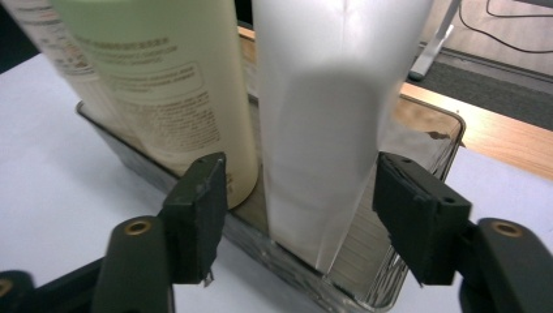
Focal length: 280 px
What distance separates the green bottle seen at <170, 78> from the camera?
The green bottle seen at <170, 78> has a depth from the camera of 13.0cm.
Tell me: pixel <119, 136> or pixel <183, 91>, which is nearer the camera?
Of the two, pixel <119, 136> and pixel <183, 91>, the one nearest the camera is pixel <183, 91>.
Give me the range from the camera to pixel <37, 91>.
From the viewpoint of this photo, pixel <37, 91> is 35.9cm away.
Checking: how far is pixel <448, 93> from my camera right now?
In camera coordinates, pixel <448, 93> has a depth of 123.3cm.
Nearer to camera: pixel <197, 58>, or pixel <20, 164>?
Of pixel <197, 58> and pixel <20, 164>, the lower depth value goes to pixel <197, 58>.
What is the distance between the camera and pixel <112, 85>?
The distance from the camera to pixel <112, 85> is 13.6cm.
